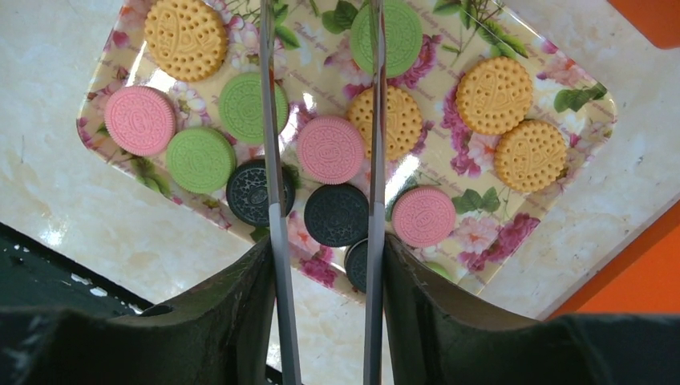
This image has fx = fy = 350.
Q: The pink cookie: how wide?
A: The width of the pink cookie is 1.7 inches.
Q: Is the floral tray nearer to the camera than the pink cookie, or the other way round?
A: The nearer to the camera, of the pink cookie and the floral tray, is the pink cookie.
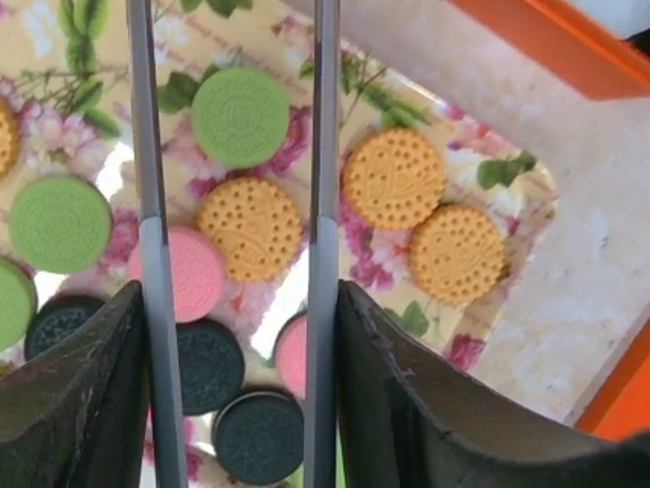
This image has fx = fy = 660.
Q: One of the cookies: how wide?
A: The width of one of the cookies is 1.8 inches.
